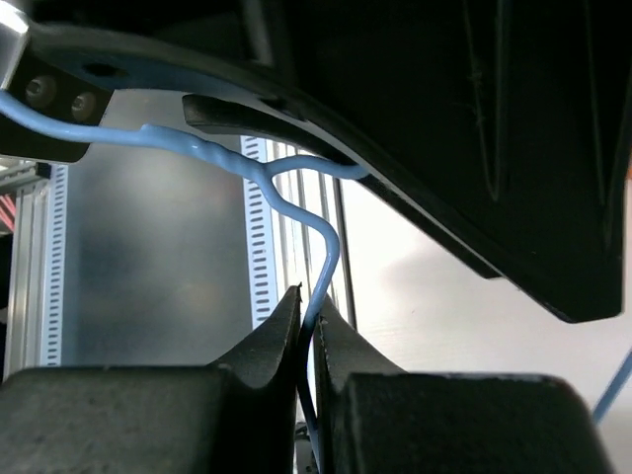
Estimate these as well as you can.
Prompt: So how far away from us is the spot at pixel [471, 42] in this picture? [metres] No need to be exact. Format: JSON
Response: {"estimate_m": 0.07}

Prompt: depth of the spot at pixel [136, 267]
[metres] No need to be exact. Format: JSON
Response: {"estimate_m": 0.58}

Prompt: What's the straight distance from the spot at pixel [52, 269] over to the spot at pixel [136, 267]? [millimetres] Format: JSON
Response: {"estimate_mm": 183}

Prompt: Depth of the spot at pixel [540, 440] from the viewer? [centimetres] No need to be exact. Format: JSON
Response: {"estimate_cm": 3}

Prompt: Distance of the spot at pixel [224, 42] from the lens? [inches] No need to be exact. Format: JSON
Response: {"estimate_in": 3}

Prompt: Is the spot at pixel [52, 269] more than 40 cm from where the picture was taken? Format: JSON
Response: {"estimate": true}

